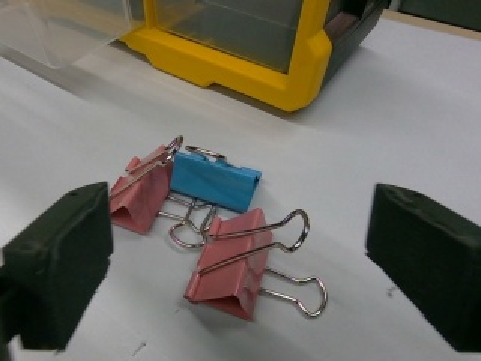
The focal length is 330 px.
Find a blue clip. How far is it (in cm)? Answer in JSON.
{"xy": [215, 181], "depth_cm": 15.9}
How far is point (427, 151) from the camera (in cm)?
20.0
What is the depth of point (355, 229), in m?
0.16
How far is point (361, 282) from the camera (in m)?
0.14
